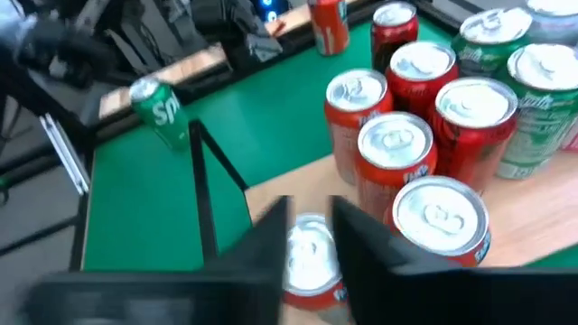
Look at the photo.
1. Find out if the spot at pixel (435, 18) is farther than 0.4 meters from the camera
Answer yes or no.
yes
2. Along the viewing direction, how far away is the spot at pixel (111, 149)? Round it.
around 0.59 meters
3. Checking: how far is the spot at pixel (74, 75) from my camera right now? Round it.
around 0.27 meters
